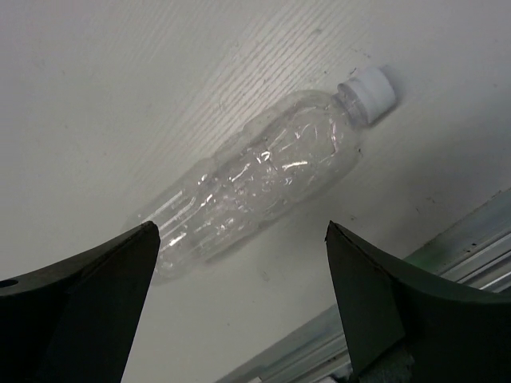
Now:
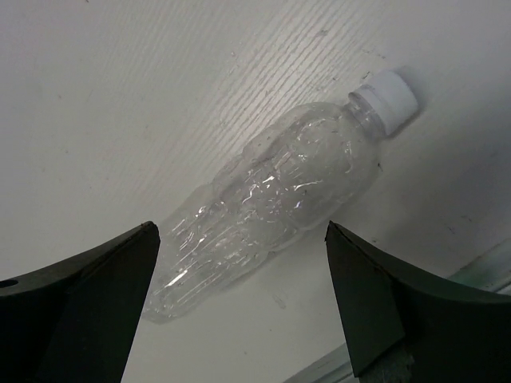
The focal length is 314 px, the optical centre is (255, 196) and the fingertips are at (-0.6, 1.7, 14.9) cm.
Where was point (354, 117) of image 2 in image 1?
[341, 105]
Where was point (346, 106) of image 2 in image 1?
[335, 95]
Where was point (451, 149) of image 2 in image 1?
[422, 138]
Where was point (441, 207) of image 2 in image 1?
[411, 189]
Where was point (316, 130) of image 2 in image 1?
[307, 117]
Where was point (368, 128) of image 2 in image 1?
[353, 114]
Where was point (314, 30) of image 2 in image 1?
[310, 28]
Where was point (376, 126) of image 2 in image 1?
[360, 114]
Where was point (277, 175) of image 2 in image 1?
[270, 155]
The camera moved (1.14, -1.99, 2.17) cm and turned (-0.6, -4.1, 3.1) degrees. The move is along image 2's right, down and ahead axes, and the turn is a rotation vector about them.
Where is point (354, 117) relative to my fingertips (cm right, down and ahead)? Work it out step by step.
Same point in image 1: (341, 105)
Lens distortion: small
Without the rotation = (341, 105) rotated by (0.6, 4.1, -3.1) degrees = (361, 94)
Disparity in y = 94 - 117 = -23 px
Pixels from centre = 94 - 196 = -102 px
Depth = (focal length × move down - pixels from centre × move ahead) / disparity = (314 × (-1.99) - (-102) × 2.17) / (-23) = (-624.86 - (-221.34)) / (-23) = -403.52 / (-23) = 17.5 cm
Right of the camera = (x - centre x) × depth / focal length = (354 - 255) × 17.5 / 314 = 5.5 cm
Down from the camera = (y - centre y) × depth / focal length = (117 - 196) × 17.5 / 314 = -4.4 cm
From the fingertips = (right, down, depth) - fingertips = (5.5, -4.4, 17.5) - (-0.6, 1.7, 14.9) = (6.1, -6.1, 2.6) cm
If I closed now, would that point be between the fingertips? no
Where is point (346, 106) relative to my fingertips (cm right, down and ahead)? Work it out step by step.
Same point in image 1: (335, 95)
Lens distortion: small
Without the rotation = (335, 95) rotated by (0.6, 4.1, -3.1) degrees = (354, 84)
Disparity in y = 84 - 106 = -22 px
Pixels from centre = 84 - 196 = -112 px
Depth = (focal length × move down - pixels from centre × move ahead) / disparity = (314 × (-1.99) - (-112) × 2.17) / (-22) = (-624.86 - (-243.04)) / (-22) = -381.82 / (-22) = 17.4 cm
Right of the camera = (x - centre x) × depth / focal length = (346 - 255) × 17.4 / 314 = 5.0 cm
Down from the camera = (y - centre y) × depth / focal length = (106 - 196) × 17.4 / 314 = -5.0 cm
From the fingertips = (right, down, depth) - fingertips = (5.0, -5.0, 17.4) - (-0.6, 1.7, 14.9) = (5.6, -6.7, 2.5) cm
If I closed now, would that point be between the fingertips? no
